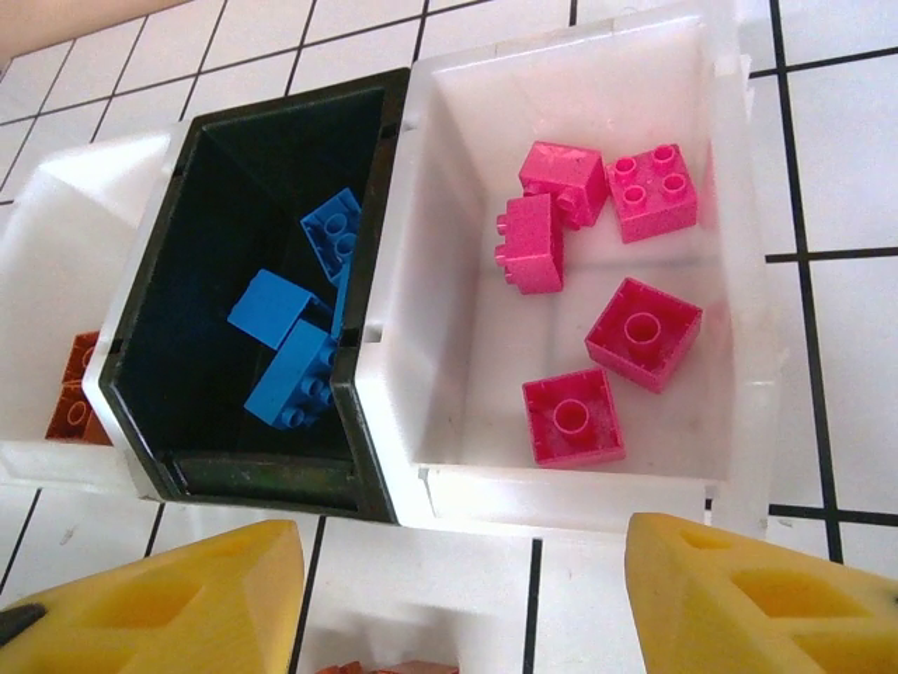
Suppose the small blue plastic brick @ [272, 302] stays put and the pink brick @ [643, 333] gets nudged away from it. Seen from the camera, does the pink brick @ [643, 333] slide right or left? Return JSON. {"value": "right"}
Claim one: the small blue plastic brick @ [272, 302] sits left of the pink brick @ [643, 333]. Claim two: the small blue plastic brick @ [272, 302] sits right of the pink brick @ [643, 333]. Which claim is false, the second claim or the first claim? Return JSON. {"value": "the second claim"}
